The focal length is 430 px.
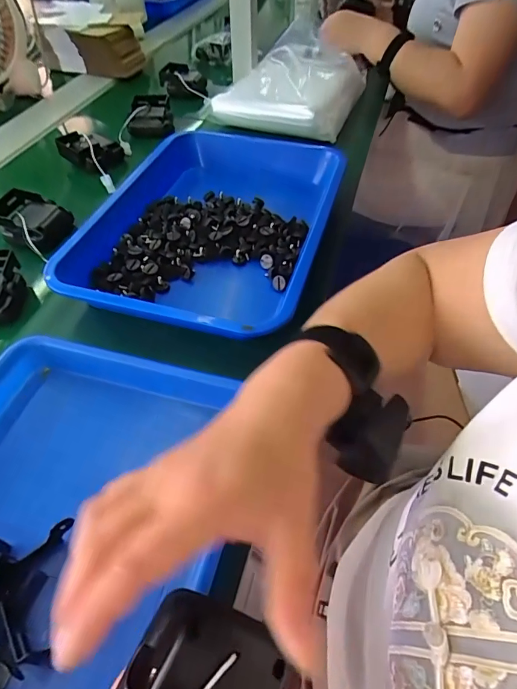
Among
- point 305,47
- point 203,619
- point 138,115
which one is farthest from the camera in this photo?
point 305,47

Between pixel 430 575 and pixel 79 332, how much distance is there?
44.5 cm

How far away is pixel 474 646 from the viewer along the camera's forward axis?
208 millimetres

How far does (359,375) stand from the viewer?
0.263 m

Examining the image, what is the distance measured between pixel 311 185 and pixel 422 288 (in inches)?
14.00

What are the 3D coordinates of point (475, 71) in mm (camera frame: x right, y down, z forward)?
(385, -485, 767)

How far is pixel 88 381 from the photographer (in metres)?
0.403

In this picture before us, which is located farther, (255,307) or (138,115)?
(138,115)

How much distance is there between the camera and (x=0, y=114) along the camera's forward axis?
813 millimetres

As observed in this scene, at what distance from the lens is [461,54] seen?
28.52 inches

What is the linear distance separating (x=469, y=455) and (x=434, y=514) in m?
0.041

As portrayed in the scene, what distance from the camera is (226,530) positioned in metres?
0.186

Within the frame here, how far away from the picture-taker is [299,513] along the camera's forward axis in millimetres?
203

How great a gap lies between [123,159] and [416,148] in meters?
0.655

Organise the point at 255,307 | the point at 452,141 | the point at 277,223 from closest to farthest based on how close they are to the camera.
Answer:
the point at 255,307 < the point at 277,223 < the point at 452,141

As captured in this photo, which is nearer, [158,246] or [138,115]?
[158,246]

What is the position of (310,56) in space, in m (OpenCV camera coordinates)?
(0.102, -0.569, 0.854)

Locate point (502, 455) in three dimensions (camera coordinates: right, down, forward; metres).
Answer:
(0.133, 0.060, 0.235)

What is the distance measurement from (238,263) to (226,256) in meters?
0.016

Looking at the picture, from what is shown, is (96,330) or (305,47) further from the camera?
(305,47)

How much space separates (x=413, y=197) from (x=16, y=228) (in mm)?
788

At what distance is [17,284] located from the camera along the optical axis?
47.5 cm

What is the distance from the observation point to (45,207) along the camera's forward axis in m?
0.573
